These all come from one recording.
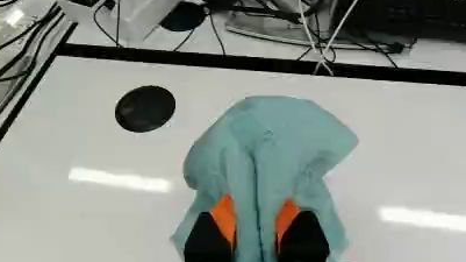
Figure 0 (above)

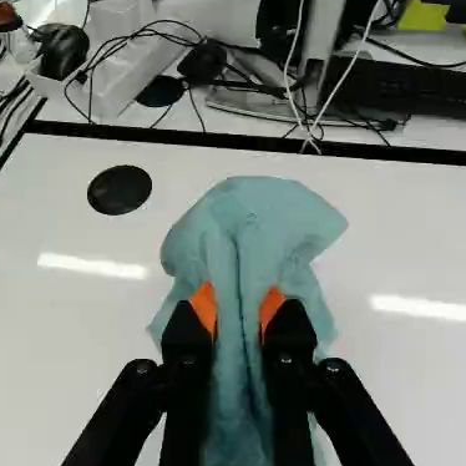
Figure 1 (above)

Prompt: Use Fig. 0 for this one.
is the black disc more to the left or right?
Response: left

